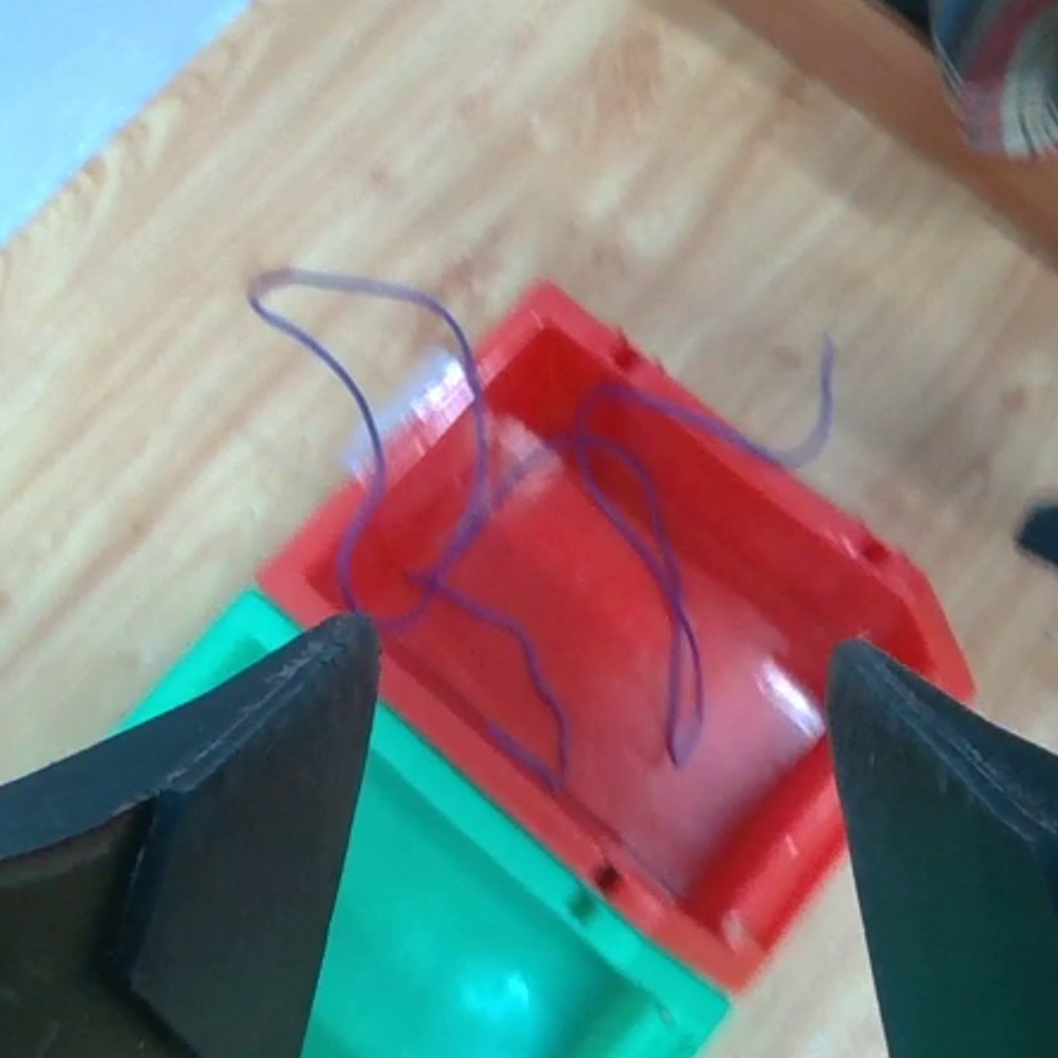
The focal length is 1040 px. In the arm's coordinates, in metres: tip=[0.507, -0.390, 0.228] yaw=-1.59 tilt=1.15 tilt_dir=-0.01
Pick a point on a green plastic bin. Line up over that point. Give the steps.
Green plastic bin: pixel (490, 982)
Where the gripper would land: (613, 743)
Error right in the image ≈ -0.039 m
Error up in the image ≈ -0.076 m
Image right, in the arm's axes = (cos(yaw), sin(yaw)) = (cos(-1.59), sin(-1.59)) = (-0.019, -1.000)
Image up, in the arm's axes = (-sin(yaw), cos(yaw)) = (1.000, -0.019)
Move = error right × image right + error up × image up = -0.039 × (-0.019, -1.000) + (-0.076) × (1.000, -0.019) = (-0.075, 0.040) m
New position = tip + move = (0.507, -0.390) + (-0.075, 0.040) = (0.432, -0.350) m
Length of the move = √((-0.075)² + 0.040²) = 0.085 m
Lined up before the move (within 0.02 m)? 0.085 ≥ 0.02, so no
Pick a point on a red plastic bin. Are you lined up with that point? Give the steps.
Red plastic bin: pixel (708, 844)
Where the gripper would land: (613, 743)
Error right in the image ≈ 0.032 m
Error up in the image ≈ -0.031 m
Image right, in the arm's axes = (cos(yaw), sin(yaw)) = (cos(-1.59), sin(-1.59)) = (-0.019, -1.000)
Image up, in the arm's axes = (-sin(yaw), cos(yaw)) = (1.000, -0.019)
Move = error right × image right + error up × image up = 0.032 × (-0.019, -1.000) + (-0.031) × (1.000, -0.019) = (-0.032, -0.031) m
New position = tip + move = (0.507, -0.390) + (-0.032, -0.031) = (0.475, -0.421) m
Length of the move = √((-0.032)² + (-0.031)²) = 0.045 m
Lined up (within 0.02 m)? 0.045 ≥ 0.02, so no
